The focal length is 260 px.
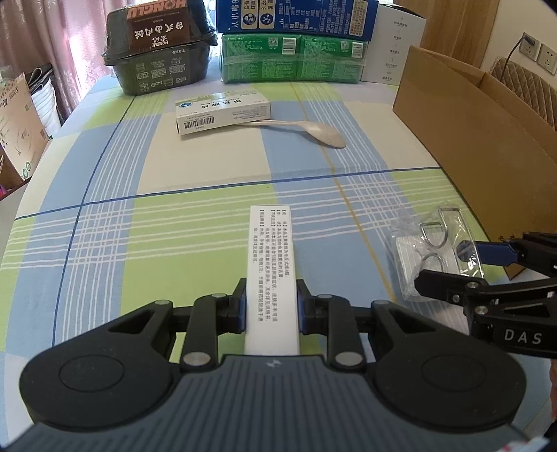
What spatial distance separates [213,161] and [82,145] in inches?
8.73

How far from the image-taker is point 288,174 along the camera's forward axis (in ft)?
0.90

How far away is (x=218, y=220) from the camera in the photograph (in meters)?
0.23

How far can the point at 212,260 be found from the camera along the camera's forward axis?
207mm

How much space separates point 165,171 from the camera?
0.27 meters

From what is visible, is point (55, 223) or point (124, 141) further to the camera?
point (124, 141)

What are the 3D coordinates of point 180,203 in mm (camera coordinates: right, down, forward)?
(-91, -18, 242)

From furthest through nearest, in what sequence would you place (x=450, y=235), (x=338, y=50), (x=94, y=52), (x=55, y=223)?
(x=94, y=52) > (x=338, y=50) > (x=55, y=223) > (x=450, y=235)

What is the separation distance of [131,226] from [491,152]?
388mm

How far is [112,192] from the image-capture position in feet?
0.81

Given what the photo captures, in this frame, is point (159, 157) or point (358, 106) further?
point (358, 106)

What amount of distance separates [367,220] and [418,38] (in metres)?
0.46

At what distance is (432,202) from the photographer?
26.2 centimetres

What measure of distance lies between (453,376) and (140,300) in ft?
0.67

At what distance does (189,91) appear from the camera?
1.279 feet

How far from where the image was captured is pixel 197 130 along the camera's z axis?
0.30 metres

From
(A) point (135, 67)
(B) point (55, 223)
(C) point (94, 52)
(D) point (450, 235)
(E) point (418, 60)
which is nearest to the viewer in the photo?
(D) point (450, 235)

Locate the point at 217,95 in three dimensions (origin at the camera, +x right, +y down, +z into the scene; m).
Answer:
(-0.078, -0.175, 0.324)

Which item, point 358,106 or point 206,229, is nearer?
point 206,229

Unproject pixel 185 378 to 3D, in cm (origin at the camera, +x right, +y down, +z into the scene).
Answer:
(-2.1, 3.7, 5.2)

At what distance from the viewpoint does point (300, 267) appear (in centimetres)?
20.7

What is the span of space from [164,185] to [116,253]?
0.291ft

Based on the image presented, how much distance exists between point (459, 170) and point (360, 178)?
0.466ft
